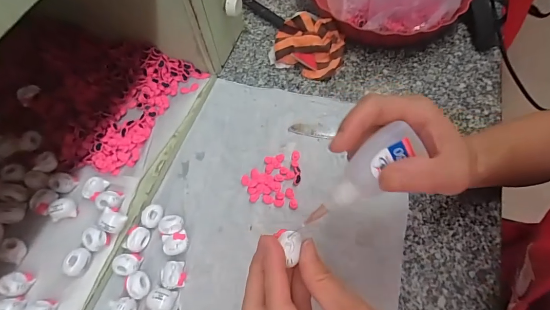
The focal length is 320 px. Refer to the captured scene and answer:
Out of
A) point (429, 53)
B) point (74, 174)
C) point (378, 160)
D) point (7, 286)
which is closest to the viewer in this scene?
point (378, 160)

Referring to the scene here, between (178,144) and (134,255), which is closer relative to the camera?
(134,255)

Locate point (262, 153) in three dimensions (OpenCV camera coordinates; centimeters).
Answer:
(-1.5, -0.2, 39.1)

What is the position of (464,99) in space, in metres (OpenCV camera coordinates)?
(0.254, -0.074, 0.414)

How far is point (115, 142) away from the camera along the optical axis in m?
0.383

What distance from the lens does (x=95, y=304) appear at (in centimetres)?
32.2

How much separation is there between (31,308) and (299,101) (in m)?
0.352

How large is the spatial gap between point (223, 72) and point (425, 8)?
0.976 feet

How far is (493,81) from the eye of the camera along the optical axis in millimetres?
426

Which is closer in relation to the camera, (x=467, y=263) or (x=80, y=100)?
(x=467, y=263)

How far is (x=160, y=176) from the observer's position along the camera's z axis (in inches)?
14.80

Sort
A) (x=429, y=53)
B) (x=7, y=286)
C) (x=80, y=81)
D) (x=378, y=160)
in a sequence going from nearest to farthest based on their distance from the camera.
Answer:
(x=378, y=160), (x=7, y=286), (x=80, y=81), (x=429, y=53)

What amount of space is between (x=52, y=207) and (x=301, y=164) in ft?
0.886

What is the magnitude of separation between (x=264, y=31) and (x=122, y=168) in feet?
0.954

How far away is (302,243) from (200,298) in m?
0.164

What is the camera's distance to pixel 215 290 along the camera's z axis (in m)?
0.323

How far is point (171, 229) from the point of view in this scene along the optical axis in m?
0.338

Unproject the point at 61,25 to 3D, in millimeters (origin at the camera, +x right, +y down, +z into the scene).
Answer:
(-292, -176, 437)

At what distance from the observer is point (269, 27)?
494 mm

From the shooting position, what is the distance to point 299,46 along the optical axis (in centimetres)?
43.7

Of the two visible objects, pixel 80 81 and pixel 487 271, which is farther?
pixel 80 81

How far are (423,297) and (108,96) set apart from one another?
0.434 m

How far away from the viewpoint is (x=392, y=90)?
427 mm
